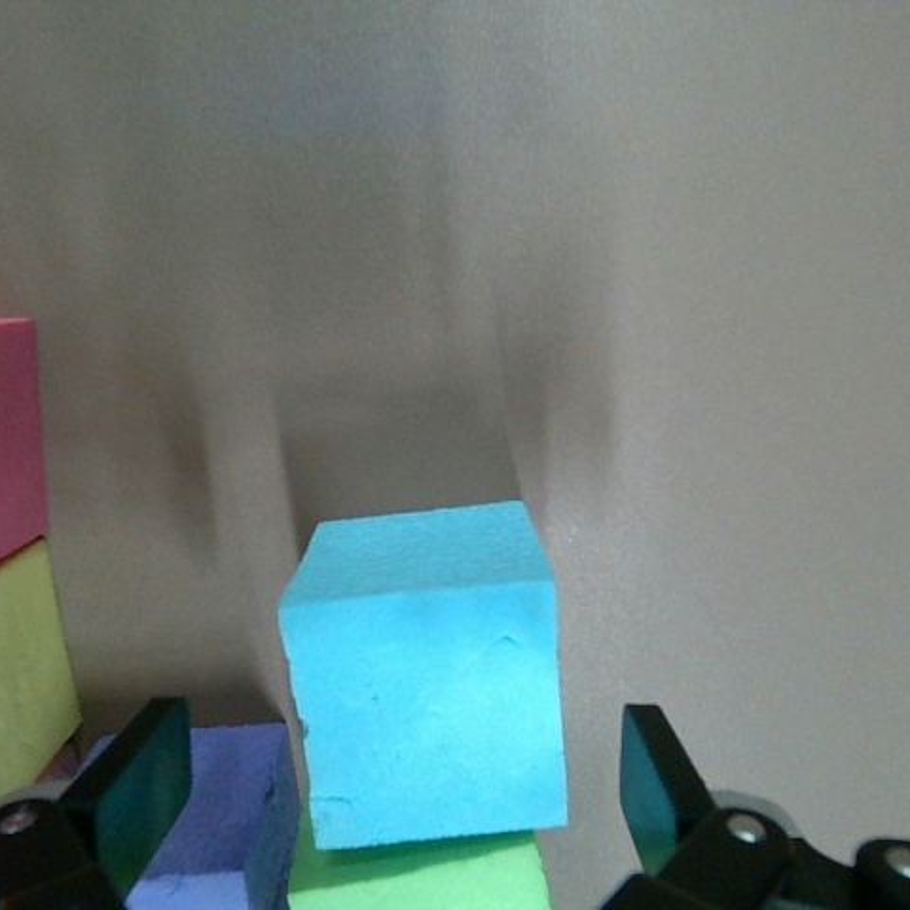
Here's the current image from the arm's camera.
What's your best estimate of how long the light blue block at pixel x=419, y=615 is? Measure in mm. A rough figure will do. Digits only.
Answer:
79
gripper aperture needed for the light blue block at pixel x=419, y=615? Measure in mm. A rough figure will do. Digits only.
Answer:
55
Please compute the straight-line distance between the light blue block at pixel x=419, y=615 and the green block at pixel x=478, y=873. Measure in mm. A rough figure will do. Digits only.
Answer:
63
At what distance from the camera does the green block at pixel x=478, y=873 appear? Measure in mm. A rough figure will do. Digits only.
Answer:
164
